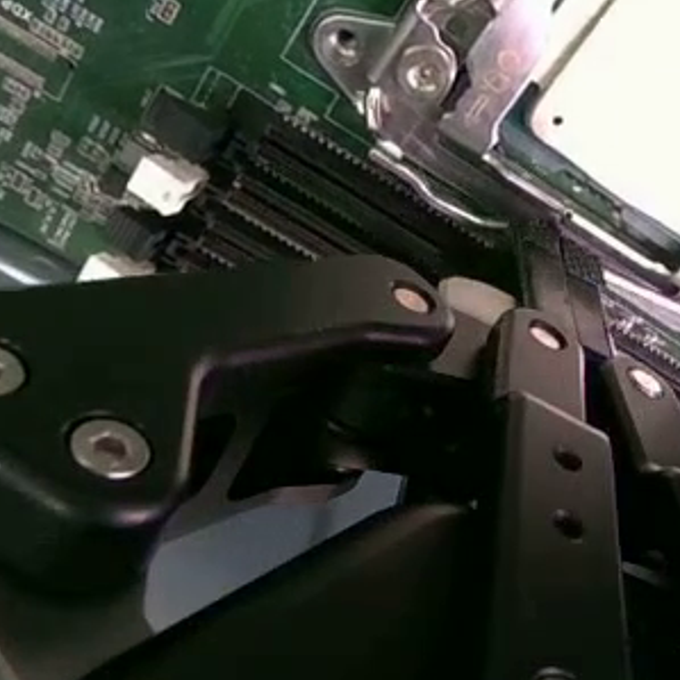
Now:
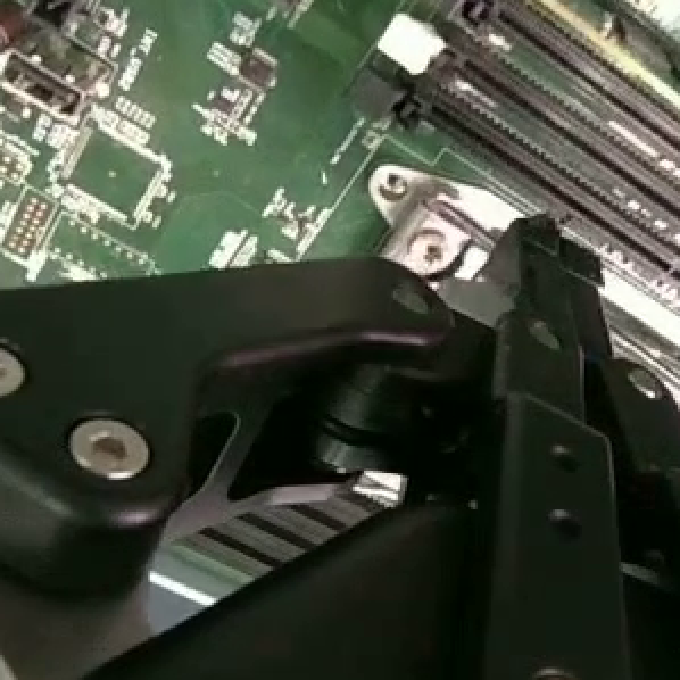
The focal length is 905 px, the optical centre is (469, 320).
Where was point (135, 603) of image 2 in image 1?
on the gripper
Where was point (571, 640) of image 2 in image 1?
on the gripper
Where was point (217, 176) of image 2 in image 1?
out of view
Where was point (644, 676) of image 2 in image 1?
on the gripper
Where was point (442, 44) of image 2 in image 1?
out of view
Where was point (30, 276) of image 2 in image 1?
out of view
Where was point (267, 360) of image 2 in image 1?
on the gripper
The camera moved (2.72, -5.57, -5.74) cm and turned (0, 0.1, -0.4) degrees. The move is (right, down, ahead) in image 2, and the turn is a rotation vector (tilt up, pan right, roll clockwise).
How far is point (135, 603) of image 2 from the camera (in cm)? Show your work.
Match in image 1: it moves with the camera, so can't triangulate
Depth ≈ 7.5 cm
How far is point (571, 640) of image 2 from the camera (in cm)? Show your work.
Match in image 1: it moves with the camera, so can't triangulate
Depth ≈ 7.2 cm
